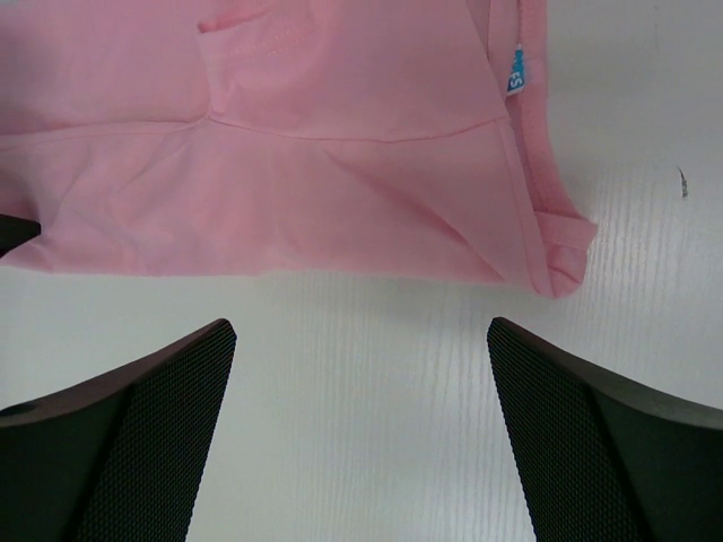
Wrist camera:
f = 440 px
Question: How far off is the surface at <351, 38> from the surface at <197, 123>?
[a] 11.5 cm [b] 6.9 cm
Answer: [a] 11.5 cm

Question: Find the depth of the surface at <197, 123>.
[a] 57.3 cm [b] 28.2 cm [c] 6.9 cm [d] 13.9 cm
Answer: [b] 28.2 cm

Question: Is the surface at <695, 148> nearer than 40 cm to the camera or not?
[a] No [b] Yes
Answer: [b] Yes

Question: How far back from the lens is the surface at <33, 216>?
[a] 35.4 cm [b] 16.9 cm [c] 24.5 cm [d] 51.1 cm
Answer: [a] 35.4 cm

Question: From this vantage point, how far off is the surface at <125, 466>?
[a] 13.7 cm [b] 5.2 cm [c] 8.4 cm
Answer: [c] 8.4 cm

